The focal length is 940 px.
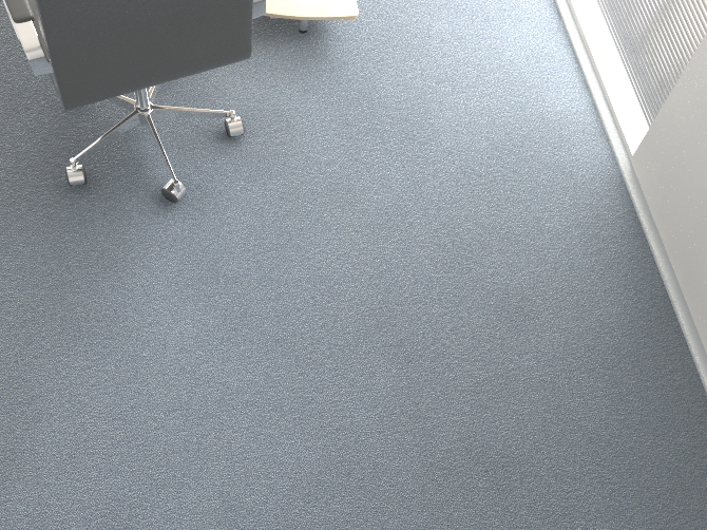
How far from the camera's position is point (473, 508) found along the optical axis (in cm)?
244

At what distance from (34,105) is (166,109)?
1.42 feet

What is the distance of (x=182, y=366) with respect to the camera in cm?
256

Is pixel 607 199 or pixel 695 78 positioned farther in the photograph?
pixel 607 199

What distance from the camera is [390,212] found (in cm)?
287

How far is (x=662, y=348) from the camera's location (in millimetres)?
2723

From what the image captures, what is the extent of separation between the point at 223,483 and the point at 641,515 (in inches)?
44.1

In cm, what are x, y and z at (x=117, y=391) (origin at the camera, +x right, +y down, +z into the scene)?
(-63, 34, 251)

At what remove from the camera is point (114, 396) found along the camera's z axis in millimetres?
2505

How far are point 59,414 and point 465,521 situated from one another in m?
1.10

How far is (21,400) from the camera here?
248cm

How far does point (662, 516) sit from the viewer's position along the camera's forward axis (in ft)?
8.12

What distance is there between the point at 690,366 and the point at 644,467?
1.18 ft

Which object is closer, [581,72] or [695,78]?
[695,78]

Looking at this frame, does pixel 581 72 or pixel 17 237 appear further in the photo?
pixel 581 72

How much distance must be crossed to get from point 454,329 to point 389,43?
1.07m

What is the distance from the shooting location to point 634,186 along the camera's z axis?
2971 millimetres

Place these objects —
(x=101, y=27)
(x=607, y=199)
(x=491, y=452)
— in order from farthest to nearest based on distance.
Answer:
(x=607, y=199)
(x=491, y=452)
(x=101, y=27)

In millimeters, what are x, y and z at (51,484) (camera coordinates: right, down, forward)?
(-761, 553, 2380)

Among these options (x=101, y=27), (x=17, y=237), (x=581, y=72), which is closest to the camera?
(x=101, y=27)

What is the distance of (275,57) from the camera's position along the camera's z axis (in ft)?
10.2

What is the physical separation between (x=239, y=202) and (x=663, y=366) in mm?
1348

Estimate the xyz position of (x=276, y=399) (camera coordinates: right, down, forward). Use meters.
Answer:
(-0.21, 0.37, 2.54)
